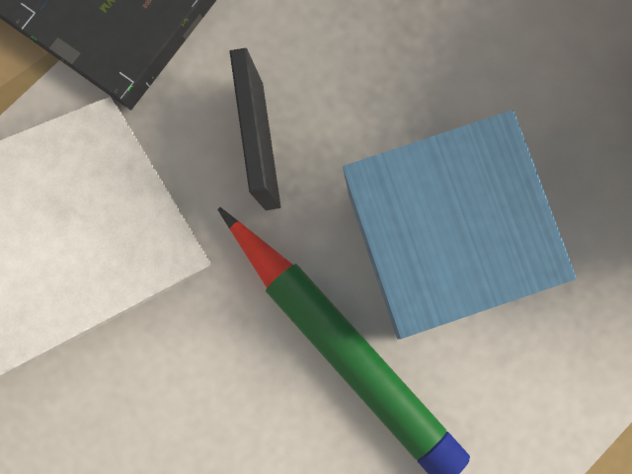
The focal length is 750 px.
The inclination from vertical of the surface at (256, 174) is 90°.
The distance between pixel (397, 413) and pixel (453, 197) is 3.4 in.
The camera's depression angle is 81°.
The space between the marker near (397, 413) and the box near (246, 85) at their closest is 0.4 in.
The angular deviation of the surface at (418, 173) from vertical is 90°.
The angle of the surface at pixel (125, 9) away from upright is 90°.
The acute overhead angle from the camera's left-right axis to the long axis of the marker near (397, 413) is 48°.
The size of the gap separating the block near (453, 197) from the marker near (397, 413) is 0.4 in.
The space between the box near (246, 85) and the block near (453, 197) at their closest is 1.1 in.
